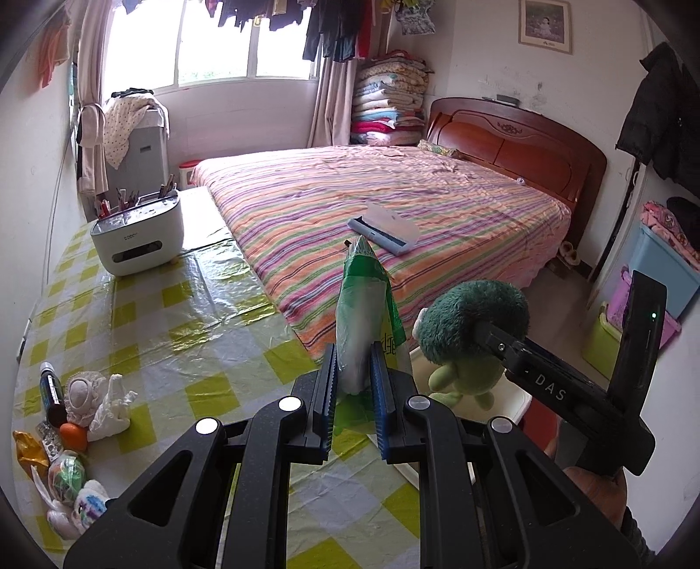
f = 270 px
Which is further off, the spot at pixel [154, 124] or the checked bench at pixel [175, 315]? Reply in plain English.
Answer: For the spot at pixel [154, 124] versus the checked bench at pixel [175, 315], the deeper object is the spot at pixel [154, 124].
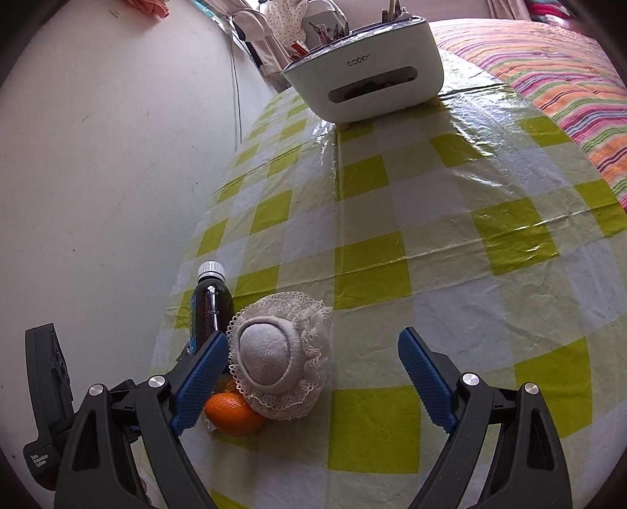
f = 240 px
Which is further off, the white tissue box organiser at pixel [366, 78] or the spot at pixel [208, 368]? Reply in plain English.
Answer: For the white tissue box organiser at pixel [366, 78] versus the spot at pixel [208, 368], the deeper object is the white tissue box organiser at pixel [366, 78].
